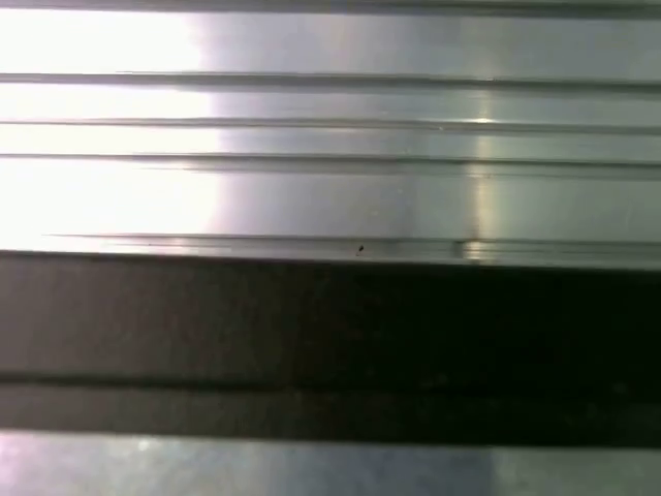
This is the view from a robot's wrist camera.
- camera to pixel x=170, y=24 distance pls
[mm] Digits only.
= 197
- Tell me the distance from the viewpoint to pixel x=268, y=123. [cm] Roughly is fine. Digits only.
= 20
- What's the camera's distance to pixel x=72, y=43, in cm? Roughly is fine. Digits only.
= 20
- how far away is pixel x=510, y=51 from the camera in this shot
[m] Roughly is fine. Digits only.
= 0.20
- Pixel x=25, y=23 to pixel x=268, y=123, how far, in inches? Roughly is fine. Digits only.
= 5
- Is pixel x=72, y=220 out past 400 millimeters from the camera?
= No
